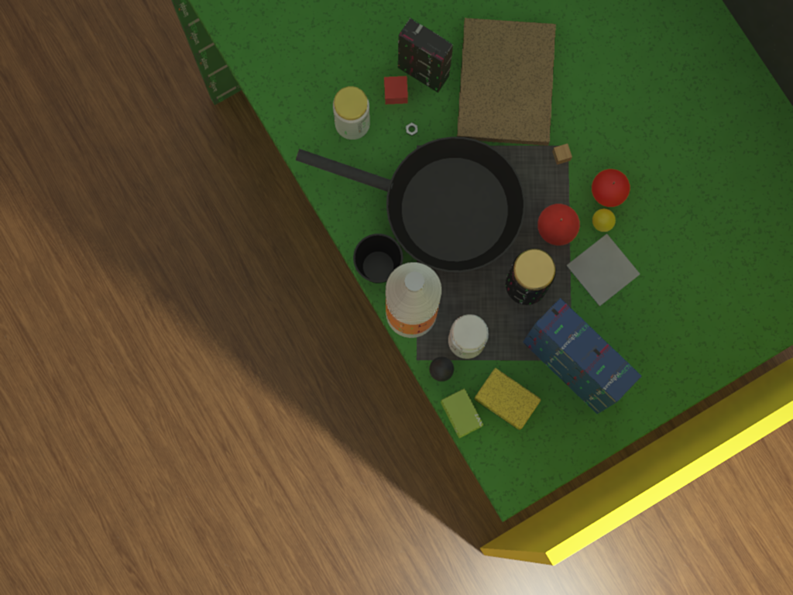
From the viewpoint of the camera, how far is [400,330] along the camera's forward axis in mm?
2478

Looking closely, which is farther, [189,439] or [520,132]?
[189,439]

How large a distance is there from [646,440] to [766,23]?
48.46 inches

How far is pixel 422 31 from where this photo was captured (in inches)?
96.36

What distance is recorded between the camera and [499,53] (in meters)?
2.597

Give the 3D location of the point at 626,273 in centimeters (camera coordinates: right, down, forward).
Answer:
(40.1, -4.2, 255.4)

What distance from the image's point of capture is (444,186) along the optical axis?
2577 millimetres

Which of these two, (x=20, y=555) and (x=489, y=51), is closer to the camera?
(x=489, y=51)

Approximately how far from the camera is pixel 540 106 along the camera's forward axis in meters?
2.581

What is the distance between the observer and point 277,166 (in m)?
3.555

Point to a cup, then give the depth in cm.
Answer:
(377, 257), 255.6 cm

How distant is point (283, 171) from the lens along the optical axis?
11.656ft

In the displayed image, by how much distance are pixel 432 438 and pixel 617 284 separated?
3.318ft

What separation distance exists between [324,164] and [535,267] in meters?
0.412

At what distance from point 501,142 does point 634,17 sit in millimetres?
336

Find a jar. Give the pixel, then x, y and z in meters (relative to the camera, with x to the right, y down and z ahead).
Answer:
[468, 336], at (0.119, 0.065, 2.427)

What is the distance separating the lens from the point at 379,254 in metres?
2.557

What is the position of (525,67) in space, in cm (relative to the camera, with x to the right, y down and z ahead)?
(22.8, -40.6, 259.3)
